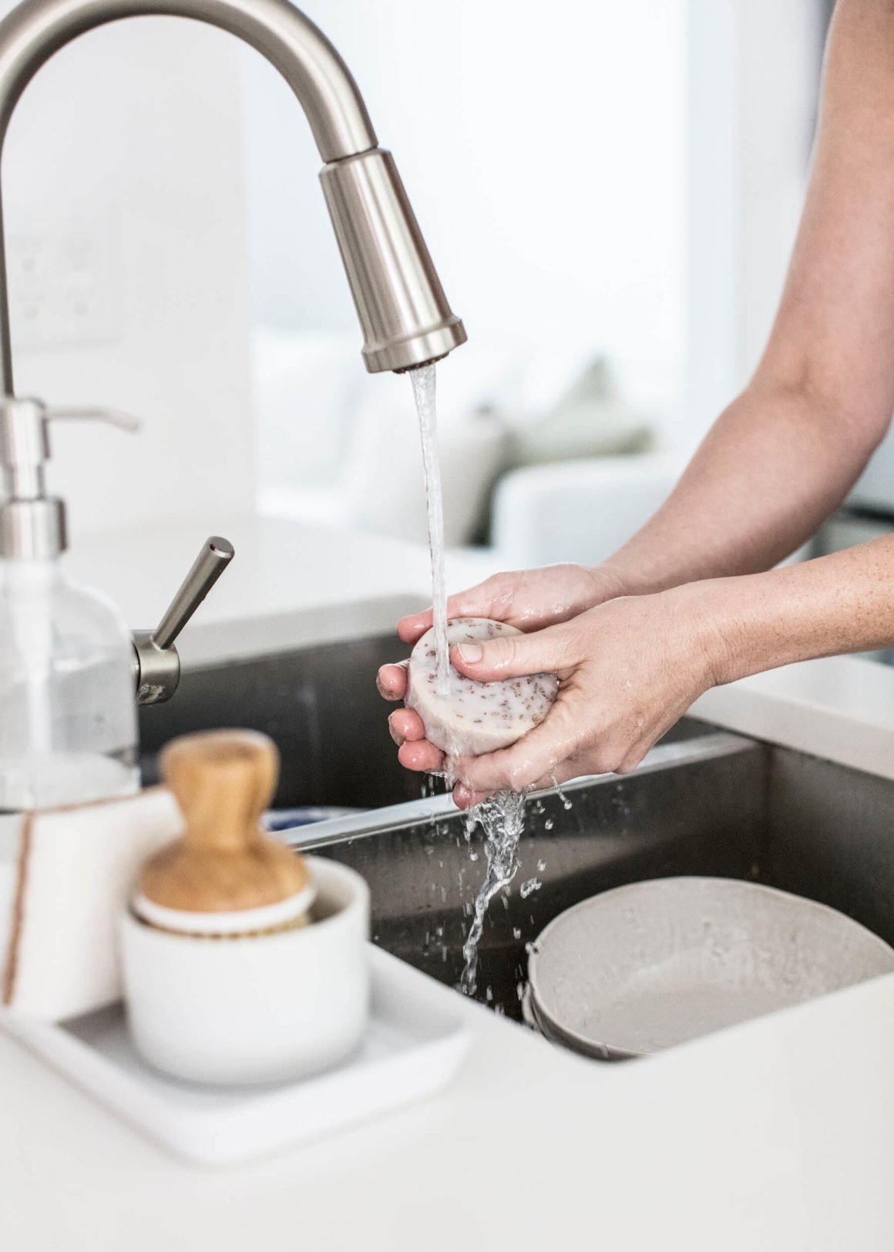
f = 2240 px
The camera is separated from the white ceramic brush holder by 0.89 metres.
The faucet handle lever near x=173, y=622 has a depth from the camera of 1.20 metres.
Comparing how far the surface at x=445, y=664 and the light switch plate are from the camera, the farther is the light switch plate.
